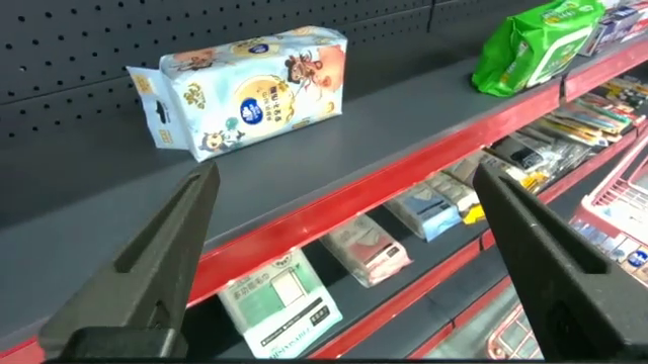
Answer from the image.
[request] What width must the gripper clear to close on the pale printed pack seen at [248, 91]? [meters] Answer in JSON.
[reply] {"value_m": 0.119}
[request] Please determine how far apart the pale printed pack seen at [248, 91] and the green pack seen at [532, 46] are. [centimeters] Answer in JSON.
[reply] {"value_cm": 38.5}
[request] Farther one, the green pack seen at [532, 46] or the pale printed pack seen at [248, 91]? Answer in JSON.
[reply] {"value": "green pack"}
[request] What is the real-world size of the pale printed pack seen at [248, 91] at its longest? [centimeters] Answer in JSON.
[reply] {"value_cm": 25.9}
